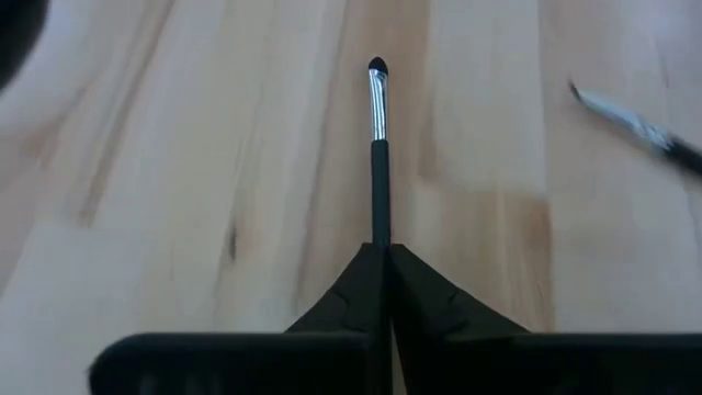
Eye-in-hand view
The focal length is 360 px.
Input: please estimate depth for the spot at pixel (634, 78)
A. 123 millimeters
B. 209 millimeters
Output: A. 123 millimeters
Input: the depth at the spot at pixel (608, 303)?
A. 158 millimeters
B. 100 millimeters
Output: B. 100 millimeters
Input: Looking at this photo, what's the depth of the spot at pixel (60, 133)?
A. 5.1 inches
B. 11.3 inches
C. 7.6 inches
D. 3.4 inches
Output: A. 5.1 inches
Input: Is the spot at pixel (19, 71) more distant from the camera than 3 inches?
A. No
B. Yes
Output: B. Yes
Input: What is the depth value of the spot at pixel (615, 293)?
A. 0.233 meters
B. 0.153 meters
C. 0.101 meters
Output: C. 0.101 meters
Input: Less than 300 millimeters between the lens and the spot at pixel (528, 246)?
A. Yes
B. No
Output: A. Yes
